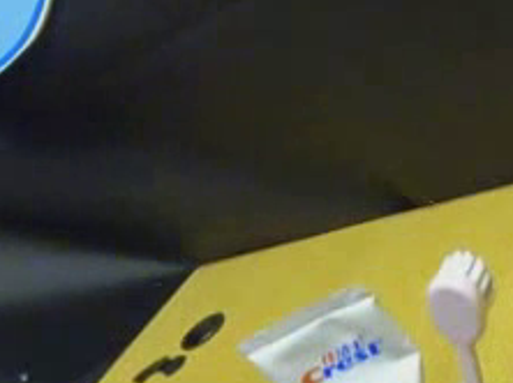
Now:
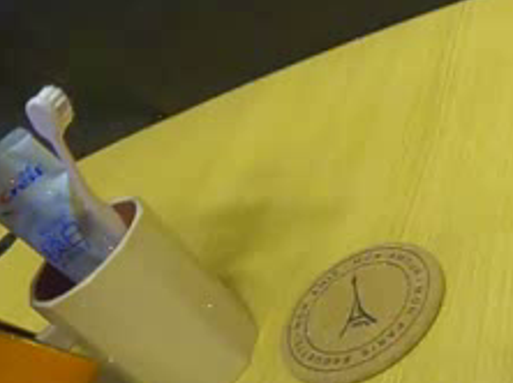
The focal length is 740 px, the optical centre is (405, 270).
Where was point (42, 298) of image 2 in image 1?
out of view
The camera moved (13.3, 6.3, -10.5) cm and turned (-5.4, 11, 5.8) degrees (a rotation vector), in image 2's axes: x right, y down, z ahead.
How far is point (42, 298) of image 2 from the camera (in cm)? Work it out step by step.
Match in image 1: out of view, so can't triangulate
Depth ~ 33.9 cm
